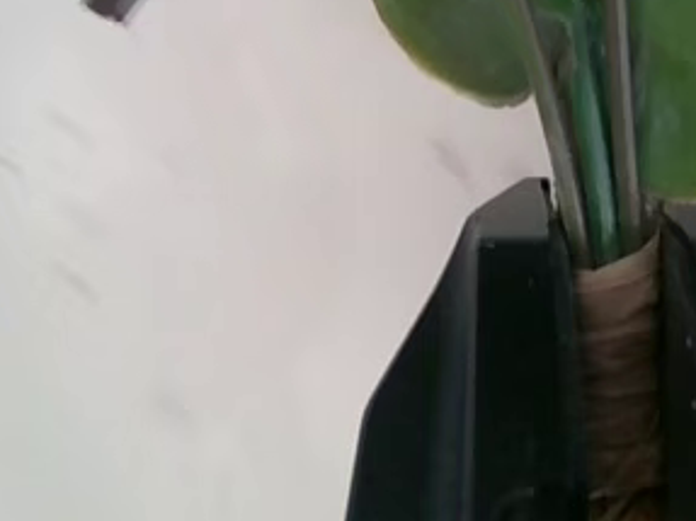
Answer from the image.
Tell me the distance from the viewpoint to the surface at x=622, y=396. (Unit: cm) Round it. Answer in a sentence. The z-distance from the camera to the surface at x=622, y=396 is 8cm.
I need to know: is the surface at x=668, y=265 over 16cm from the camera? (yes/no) No.
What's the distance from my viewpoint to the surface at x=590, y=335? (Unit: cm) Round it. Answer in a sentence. Looking through the camera, the surface at x=590, y=335 is about 8cm away.
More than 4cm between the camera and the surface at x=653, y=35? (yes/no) Yes.
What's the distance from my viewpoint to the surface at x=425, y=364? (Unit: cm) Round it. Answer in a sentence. In this image, the depth of the surface at x=425, y=364 is roughly 7cm.
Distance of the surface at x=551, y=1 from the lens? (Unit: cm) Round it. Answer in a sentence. The distance from the camera to the surface at x=551, y=1 is 8cm.
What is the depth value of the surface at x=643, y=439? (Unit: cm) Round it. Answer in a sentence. The image puts the surface at x=643, y=439 at a depth of 8cm.
